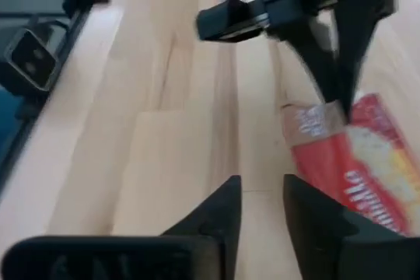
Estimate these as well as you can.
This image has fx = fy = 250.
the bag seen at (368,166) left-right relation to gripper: right
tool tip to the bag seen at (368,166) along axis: 0.046 m
